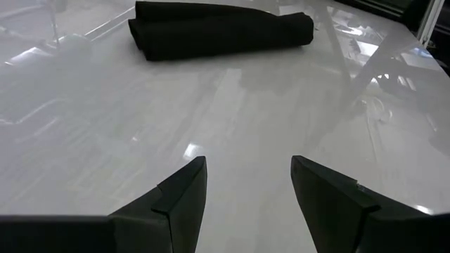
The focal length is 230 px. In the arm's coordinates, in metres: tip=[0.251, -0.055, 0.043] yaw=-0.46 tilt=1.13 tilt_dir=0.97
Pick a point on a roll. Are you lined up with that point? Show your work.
Roll: at (221, 30)
Where the gripper would land if lowered vertically: (219, 212)
Offset right in the image ~ -0.009 m
Offset up in the image ~ 0.211 m
Image right, in the arm's axes = (cos(yaw), sin(yaw)) = (cos(-0.46), sin(-0.46)) = (0.896, -0.444)
Image up, in the arm's axes = (-sin(yaw), cos(yaw)) = (0.444, 0.896)
Move = offset right * image right + offset up * image up = -0.009 * (0.896, -0.444) + 0.211 * (0.444, 0.896) = (0.086, 0.193) m
New position = tip + move = (0.251, -0.055) + (0.086, 0.193) = (0.337, 0.138) m
Length of the move = sqrt(0.086**2 + 0.193**2) = 0.211 m
Lined up (within 0.02 m)? 0.211 >= 0.02, so no
